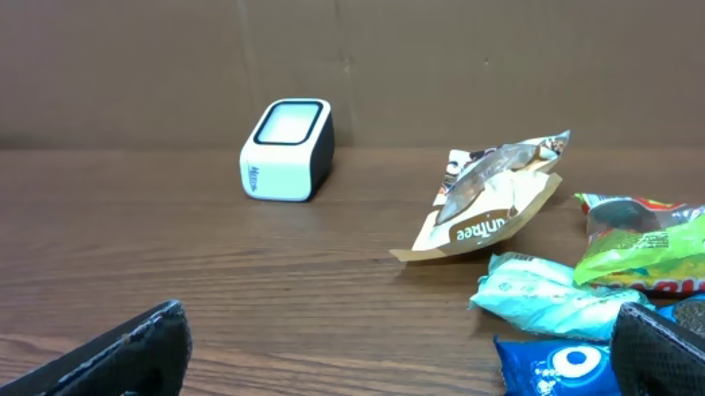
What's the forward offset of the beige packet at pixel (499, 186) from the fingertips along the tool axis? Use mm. about 287 mm
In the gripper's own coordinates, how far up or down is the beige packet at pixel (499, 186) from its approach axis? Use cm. 11.4 cm down
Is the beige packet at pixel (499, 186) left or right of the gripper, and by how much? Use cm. 9.1 cm right
